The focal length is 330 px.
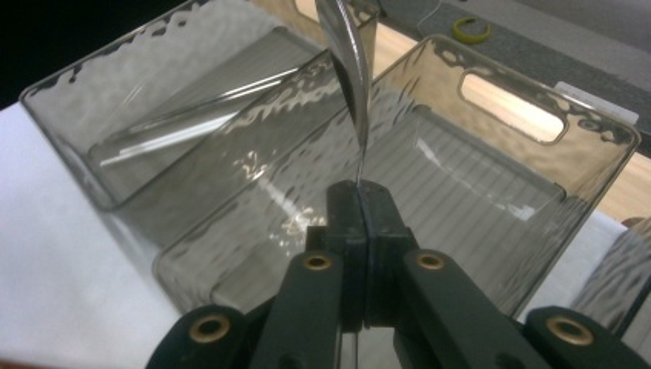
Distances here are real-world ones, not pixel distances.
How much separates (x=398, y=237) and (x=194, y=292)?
18.1cm

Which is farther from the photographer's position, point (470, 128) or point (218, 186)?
point (470, 128)

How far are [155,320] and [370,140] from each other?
0.724 feet

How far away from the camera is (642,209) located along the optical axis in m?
0.256

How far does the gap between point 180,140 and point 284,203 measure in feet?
0.462

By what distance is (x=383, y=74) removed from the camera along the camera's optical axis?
9.69 inches

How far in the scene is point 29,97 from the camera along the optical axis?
0.259m

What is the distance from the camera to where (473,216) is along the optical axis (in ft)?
0.857

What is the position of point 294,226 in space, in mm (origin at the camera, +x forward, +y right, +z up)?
(267, -25, -33)

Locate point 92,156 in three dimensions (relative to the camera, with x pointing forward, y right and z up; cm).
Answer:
(31.3, -21.9, 2.7)

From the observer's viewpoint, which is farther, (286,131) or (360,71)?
(286,131)

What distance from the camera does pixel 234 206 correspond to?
206 mm

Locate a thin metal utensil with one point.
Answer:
(347, 62)

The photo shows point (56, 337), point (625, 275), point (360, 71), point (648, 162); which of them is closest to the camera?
point (360, 71)

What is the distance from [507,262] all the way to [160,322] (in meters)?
0.254

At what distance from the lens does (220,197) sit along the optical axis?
273mm

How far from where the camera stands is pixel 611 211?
0.841 ft

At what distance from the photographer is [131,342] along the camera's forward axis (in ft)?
0.765
